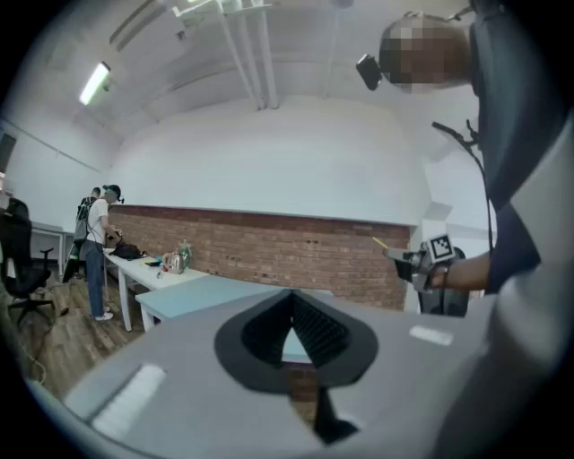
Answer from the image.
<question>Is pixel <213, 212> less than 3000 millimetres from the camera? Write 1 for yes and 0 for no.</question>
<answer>1</answer>
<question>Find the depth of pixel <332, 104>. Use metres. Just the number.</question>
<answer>1.311</answer>
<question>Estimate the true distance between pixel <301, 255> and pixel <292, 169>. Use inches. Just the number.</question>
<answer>30.8</answer>
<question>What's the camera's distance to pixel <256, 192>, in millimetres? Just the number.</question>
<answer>1190</answer>
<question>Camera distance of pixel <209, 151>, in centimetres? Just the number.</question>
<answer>131.3</answer>
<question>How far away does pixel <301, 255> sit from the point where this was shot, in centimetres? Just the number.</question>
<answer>121.5</answer>
